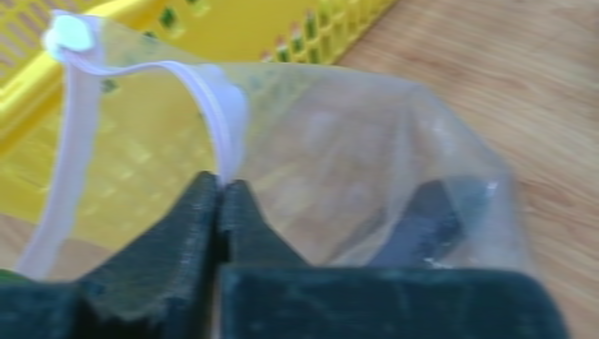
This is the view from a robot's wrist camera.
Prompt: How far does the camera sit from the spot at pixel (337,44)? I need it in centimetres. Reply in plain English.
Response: The spot at pixel (337,44) is at a depth of 45.3 cm.

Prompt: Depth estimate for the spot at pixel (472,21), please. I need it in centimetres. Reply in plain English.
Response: The distance between the lens and the spot at pixel (472,21) is 48.1 cm.

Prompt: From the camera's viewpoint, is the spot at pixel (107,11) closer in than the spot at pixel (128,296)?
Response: No.

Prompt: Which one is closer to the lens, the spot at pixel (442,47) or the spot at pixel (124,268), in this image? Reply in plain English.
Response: Measured from the camera, the closer of the spot at pixel (442,47) and the spot at pixel (124,268) is the spot at pixel (124,268).

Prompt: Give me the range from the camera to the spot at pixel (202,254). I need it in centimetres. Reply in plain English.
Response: The range from the camera to the spot at pixel (202,254) is 9.5 cm.

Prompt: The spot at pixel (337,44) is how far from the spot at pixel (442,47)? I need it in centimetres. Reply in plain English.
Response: The actual distance between the spot at pixel (442,47) and the spot at pixel (337,44) is close to 9.3 cm.

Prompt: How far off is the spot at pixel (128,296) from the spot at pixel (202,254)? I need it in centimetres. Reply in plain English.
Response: The spot at pixel (128,296) lies at a distance from the spot at pixel (202,254) of about 2.4 cm.

